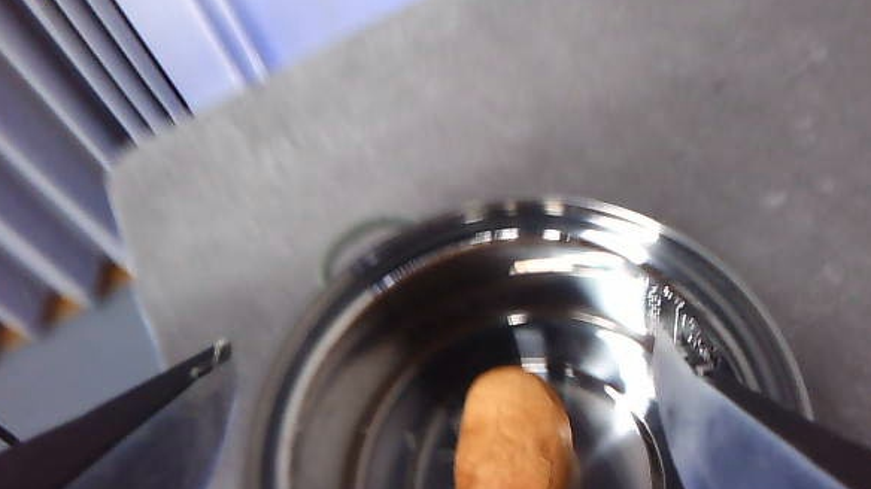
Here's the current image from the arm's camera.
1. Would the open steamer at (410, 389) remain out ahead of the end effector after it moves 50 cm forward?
Nope
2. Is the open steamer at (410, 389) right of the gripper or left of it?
That's left.
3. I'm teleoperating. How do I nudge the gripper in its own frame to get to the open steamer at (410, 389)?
The gripper should go 2.1 cm left, 15.3 cm down and 21.2 cm forward.
